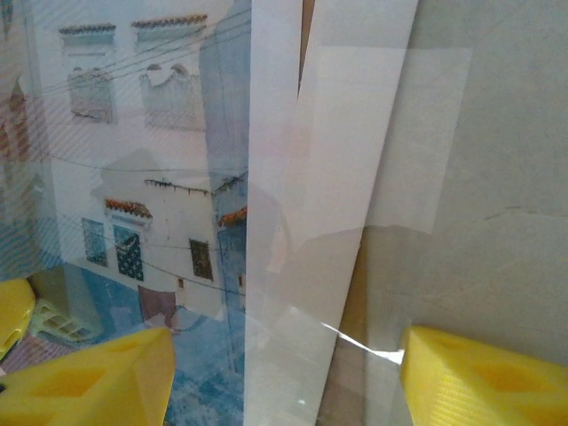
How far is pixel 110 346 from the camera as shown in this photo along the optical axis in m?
0.08

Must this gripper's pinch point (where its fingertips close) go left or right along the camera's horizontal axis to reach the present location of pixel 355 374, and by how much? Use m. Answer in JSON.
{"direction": "right", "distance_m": 0.020}

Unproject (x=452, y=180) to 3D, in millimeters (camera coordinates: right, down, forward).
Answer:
(39, -8, 79)

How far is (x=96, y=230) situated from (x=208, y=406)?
88 millimetres

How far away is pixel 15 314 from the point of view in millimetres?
190

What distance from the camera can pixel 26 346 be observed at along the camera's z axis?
213mm

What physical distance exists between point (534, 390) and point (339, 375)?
0.166 feet

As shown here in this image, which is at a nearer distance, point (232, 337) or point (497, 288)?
point (497, 288)

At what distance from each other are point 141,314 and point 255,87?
10.4cm

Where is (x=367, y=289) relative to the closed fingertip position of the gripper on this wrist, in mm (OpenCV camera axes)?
(22, -15, 1)

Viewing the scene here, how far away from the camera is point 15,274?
0.674 feet

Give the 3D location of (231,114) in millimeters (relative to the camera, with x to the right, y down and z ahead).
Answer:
(-15, -30, 106)

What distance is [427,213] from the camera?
0.273ft

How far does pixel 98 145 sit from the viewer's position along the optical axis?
14.4 cm

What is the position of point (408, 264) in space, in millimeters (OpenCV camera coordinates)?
(32, 13, 87)

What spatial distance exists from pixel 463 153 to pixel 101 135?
0.432 feet

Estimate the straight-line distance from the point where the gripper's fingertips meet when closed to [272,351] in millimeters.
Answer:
21

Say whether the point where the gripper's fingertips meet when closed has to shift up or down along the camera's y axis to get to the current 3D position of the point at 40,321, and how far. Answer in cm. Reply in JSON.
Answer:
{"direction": "down", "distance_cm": 2.7}

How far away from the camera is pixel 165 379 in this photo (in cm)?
8.8

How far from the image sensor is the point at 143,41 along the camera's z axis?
12.1cm

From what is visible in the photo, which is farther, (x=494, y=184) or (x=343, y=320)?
(x=343, y=320)

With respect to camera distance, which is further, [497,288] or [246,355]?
[246,355]

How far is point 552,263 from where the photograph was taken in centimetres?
7.2

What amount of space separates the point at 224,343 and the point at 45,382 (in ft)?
0.21

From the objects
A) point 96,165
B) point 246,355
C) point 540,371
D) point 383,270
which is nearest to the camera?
point 540,371

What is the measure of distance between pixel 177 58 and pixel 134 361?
0.302 feet

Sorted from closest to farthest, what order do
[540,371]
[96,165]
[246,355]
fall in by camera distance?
[540,371]
[246,355]
[96,165]
